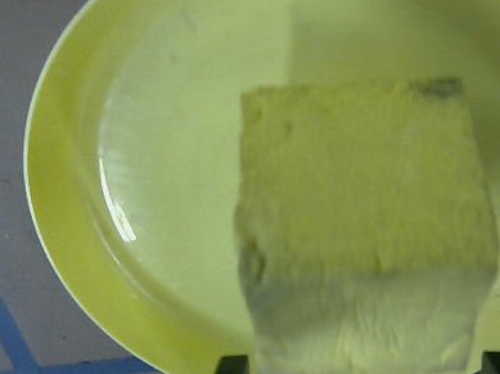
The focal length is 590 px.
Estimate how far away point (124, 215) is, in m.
0.209
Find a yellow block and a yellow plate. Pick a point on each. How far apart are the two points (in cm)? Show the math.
Yellow block: at (361, 226), depth: about 13.7 cm
Yellow plate: at (151, 111), depth: about 19.0 cm
Offset across the image: about 7.1 cm
Depth offset = 19.0 - 13.7 = 5.3 cm
Straight-line distance = sqrt(offset across the image^2 + depth offset^2) = sqrt(7.1^2 + 5.3^2) = 8.9 cm
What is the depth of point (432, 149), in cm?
13.8
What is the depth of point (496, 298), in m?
0.221
